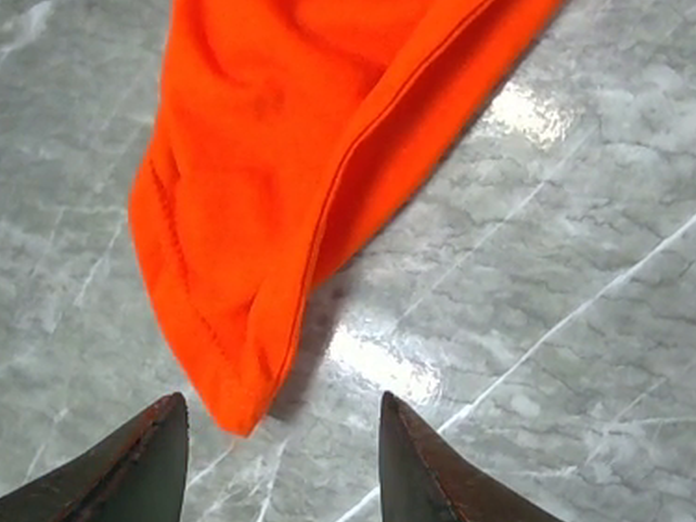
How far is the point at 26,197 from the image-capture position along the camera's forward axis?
0.34 m

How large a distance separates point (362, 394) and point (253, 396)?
0.04 meters

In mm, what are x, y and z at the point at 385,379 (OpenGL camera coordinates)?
(14, -45, -272)

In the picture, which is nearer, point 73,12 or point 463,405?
point 463,405

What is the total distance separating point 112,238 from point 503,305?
0.17 metres

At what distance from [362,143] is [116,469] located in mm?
166

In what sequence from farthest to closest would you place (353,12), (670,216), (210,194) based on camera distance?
1. (210,194)
2. (353,12)
3. (670,216)

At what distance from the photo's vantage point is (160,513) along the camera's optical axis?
0.12 metres

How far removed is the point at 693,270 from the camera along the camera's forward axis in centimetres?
23.3

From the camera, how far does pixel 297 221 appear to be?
28.0 cm

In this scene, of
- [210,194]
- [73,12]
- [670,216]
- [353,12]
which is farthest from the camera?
[73,12]

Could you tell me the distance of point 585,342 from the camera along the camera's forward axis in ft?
0.80

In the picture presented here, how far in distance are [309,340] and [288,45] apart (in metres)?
0.11

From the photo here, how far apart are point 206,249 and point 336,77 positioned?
84 mm

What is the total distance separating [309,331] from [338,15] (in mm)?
115

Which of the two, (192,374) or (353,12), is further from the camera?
(192,374)

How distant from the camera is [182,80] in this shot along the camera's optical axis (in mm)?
267

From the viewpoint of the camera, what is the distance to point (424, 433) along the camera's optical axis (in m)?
0.12

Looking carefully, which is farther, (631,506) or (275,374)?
(275,374)

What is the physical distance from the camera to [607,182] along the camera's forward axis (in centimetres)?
24.3

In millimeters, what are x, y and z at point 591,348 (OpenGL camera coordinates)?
(80, -29, -245)

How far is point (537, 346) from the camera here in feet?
0.82

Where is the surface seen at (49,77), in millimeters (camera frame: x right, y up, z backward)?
(-136, 83, -330)
